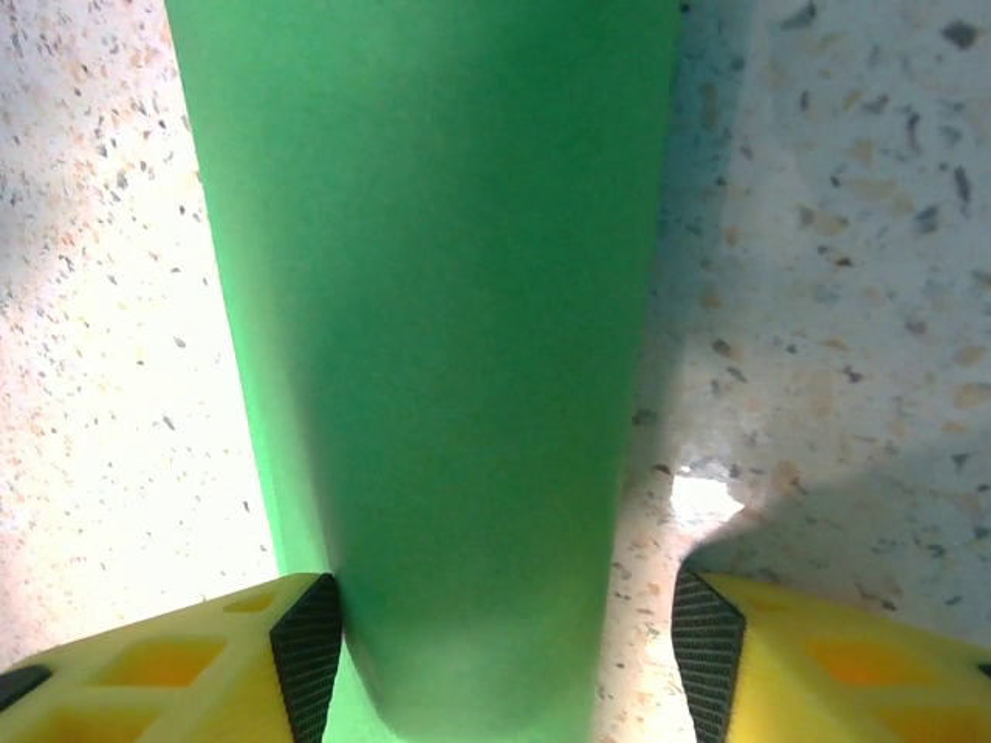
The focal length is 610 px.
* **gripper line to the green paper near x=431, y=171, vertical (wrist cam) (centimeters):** up: 6
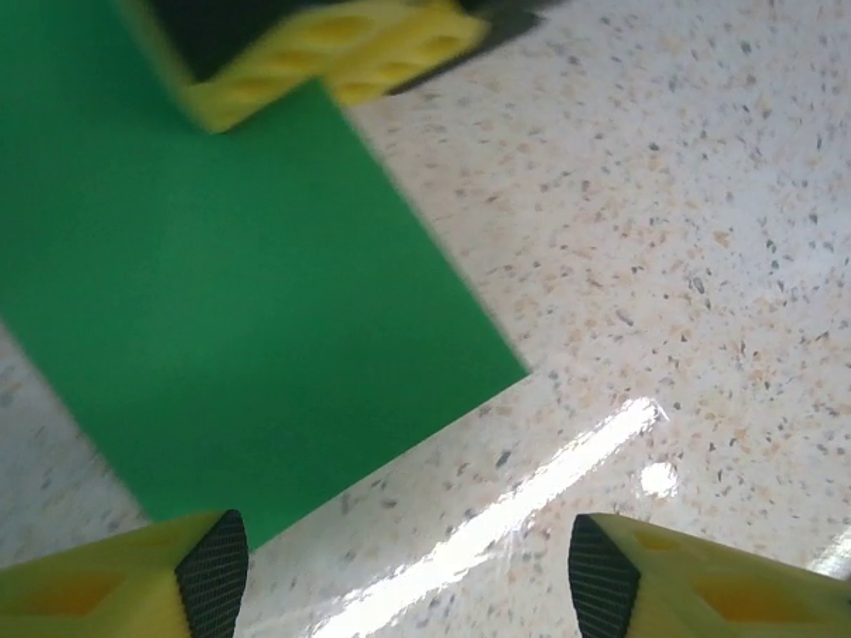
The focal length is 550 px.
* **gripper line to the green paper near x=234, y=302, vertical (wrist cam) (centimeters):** up: 2
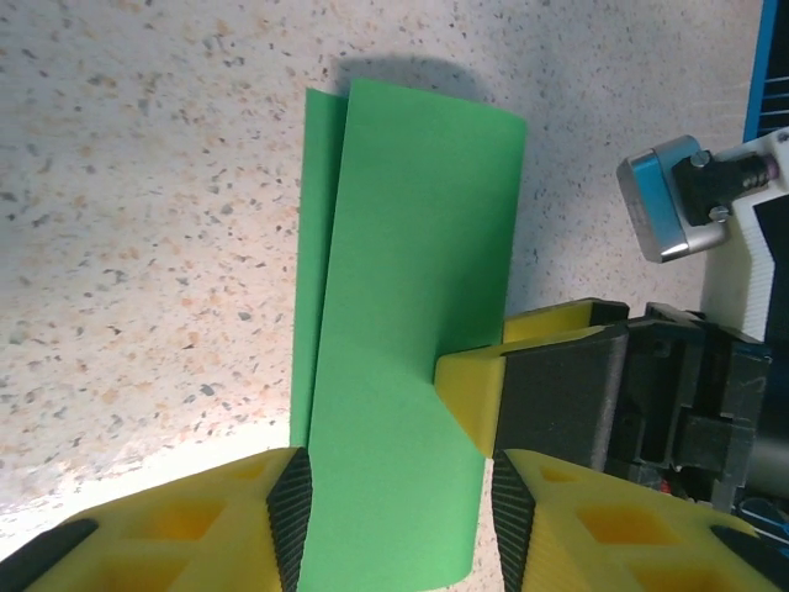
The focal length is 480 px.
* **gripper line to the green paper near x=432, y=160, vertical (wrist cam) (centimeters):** up: 4
